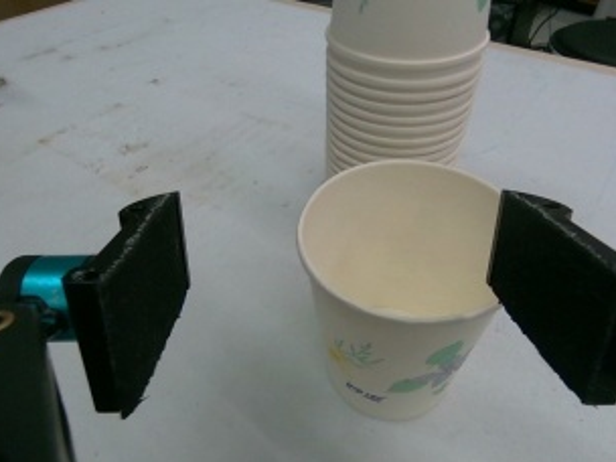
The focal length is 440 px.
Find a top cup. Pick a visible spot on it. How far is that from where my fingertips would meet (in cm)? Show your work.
Where the fingertips would meet: at (338, 268), depth ≈ 11.2 cm
Top cup: at (424, 31), depth ≈ 17.0 cm
Forward = object depth - fingertip depth = 17.0 - 11.2 = 5.8 cm
Right of the fingertips ≈ 3.8 cm
Down from the fingertips ≈ -8.8 cm
Straight-line distance = sqrt(forward^2 + right^2 + down^2) = sqrt(5.8^2 + 3.8^2 + (-8.8)^2) = 11.2 cm
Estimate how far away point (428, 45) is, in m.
0.17
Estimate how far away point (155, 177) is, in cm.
29.9
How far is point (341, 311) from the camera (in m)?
0.12
